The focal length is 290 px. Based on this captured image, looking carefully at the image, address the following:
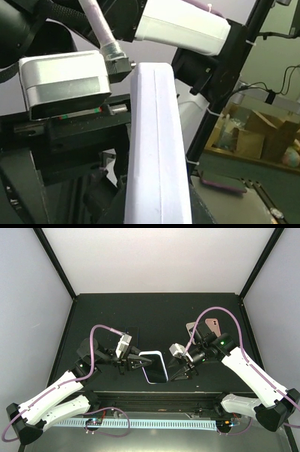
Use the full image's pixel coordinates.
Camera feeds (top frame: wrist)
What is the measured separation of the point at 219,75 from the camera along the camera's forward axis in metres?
0.43

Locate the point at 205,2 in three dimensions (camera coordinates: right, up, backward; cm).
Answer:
(13.1, 26.0, -68.0)

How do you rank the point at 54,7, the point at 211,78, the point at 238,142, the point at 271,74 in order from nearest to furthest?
the point at 54,7, the point at 211,78, the point at 271,74, the point at 238,142

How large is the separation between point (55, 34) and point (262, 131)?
10.340 ft

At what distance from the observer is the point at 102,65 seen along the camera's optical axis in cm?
15.5

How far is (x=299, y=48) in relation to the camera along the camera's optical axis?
8.774 ft

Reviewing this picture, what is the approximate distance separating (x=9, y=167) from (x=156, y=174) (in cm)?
13.6

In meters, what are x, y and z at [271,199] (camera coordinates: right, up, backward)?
(0.379, -0.273, -0.916)

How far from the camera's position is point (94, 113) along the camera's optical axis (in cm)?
20.7

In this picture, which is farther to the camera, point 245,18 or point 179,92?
point 245,18

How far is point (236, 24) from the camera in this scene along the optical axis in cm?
40.6

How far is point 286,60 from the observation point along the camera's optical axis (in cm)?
270.7

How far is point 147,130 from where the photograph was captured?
78 millimetres

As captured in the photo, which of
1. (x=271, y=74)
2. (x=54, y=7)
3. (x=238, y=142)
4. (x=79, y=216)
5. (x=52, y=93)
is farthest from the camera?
(x=238, y=142)

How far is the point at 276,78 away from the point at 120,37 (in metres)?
2.80

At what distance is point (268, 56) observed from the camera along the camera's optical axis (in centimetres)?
266.5

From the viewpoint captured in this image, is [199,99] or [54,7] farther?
[199,99]

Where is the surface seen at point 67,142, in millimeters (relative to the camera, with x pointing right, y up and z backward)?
(-55, -21, -200)

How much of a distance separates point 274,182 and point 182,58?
2.78 meters

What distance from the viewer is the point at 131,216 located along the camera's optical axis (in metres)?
0.06

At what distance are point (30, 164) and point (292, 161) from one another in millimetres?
3552

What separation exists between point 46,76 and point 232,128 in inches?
121.70

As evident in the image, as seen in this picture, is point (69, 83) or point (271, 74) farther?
point (271, 74)
